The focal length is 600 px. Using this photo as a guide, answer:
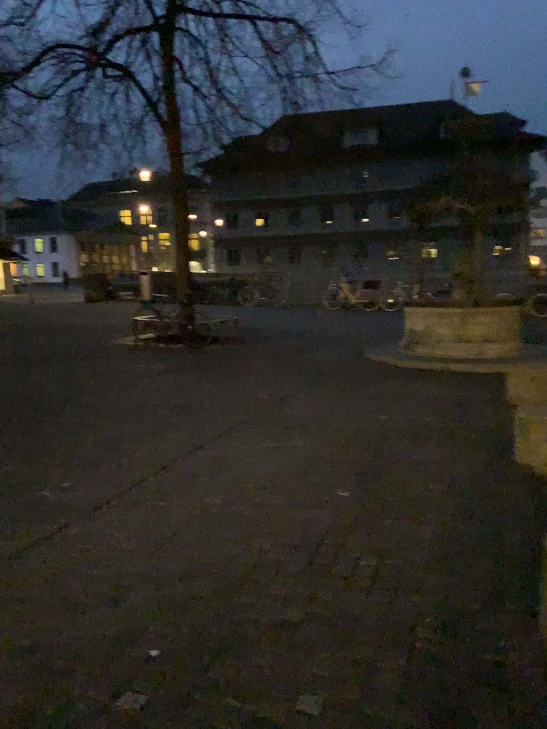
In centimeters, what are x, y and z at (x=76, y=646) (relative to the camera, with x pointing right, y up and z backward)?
(-69, -103, -212)

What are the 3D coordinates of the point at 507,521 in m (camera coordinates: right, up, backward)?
(1.27, -0.89, -3.22)

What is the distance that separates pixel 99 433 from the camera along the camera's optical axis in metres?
4.90

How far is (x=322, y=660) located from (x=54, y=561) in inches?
54.0

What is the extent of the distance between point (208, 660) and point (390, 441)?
2.94 meters

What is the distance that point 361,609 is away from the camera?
7.74ft

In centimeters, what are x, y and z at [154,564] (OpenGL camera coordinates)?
(-54, -95, -273)

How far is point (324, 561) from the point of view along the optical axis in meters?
2.77

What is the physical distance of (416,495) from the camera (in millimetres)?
3588

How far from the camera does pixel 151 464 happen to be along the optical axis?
164 inches

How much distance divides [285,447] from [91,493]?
1.57 m

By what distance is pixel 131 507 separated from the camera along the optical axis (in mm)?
3402

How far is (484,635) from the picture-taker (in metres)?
2.19

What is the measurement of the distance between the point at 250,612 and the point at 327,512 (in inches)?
42.9

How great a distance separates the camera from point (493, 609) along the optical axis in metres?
2.36

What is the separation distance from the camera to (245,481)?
3.86 metres

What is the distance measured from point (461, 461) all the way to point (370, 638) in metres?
2.28
